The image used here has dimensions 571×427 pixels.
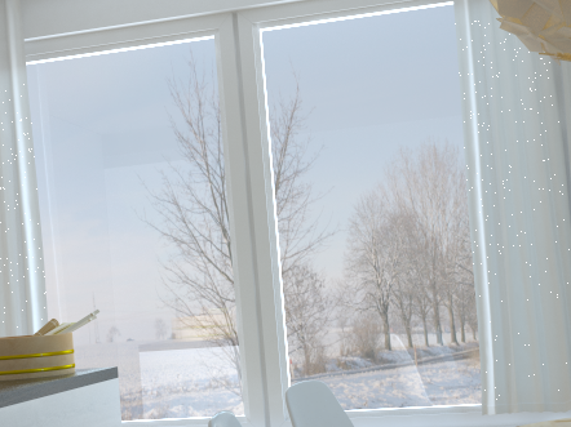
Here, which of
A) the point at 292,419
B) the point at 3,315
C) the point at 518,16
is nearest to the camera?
the point at 518,16

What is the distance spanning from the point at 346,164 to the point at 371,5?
2.30ft

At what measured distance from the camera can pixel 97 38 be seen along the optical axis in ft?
17.4

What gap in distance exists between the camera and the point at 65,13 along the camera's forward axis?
17.3 feet

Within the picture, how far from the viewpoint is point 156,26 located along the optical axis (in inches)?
207

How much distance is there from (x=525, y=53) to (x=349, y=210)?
0.98m

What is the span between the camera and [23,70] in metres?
5.28

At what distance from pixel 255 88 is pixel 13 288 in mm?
1430

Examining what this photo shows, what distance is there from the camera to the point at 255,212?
5.14 metres

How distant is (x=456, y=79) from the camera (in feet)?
16.6

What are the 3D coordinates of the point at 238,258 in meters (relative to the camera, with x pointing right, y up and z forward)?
(-0.21, -0.20, 5.14)

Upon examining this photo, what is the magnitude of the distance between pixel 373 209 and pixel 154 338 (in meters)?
1.16

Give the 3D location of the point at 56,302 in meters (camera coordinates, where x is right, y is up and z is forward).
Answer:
(-1.08, -0.42, 5.31)

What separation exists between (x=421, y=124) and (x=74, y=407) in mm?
2182

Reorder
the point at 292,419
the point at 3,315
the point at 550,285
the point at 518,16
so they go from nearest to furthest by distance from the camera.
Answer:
the point at 518,16 → the point at 292,419 → the point at 550,285 → the point at 3,315

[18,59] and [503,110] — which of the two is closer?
[503,110]

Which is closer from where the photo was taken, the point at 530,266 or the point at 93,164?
the point at 530,266

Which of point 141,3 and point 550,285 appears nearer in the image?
point 550,285

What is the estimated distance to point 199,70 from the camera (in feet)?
17.2

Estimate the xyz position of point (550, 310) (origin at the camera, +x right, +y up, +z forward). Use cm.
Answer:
(106, -39, 474)

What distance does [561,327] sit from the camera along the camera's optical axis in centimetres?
471

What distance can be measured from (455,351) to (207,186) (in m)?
1.31

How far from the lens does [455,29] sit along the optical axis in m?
5.08
